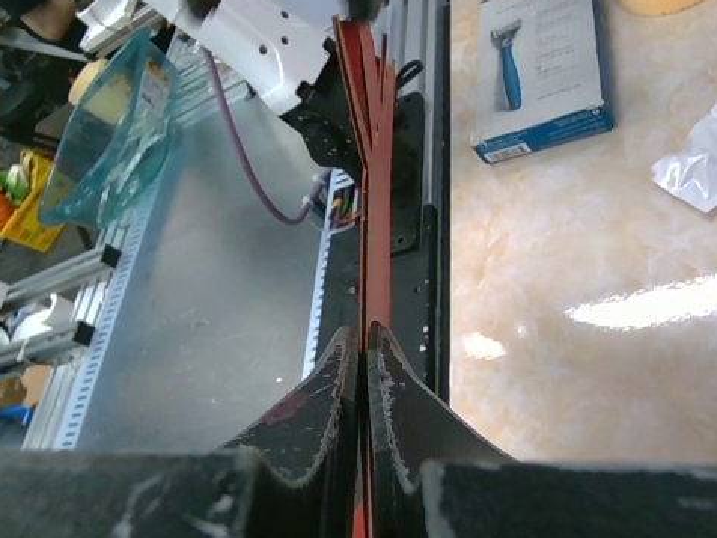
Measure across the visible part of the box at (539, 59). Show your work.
Actual span ≈ 11.4 cm
Opposite edges: (479, 67), (608, 51)
Apparent span = sqrt((608 - 479)^2 + (67 - 51)^2) = 130 px
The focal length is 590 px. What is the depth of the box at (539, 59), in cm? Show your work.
Distance from the camera = focal length * actual span / apparent span = 590 * 11.4 / 130 = 51.7 cm
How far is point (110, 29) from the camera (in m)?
1.347
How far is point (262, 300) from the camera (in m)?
0.620
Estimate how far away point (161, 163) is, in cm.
91.2
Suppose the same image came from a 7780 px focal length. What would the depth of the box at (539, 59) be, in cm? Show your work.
Distance from the camera = focal length * actual span / apparent span = 7780 * 11.4 / 130 = 682.2 cm
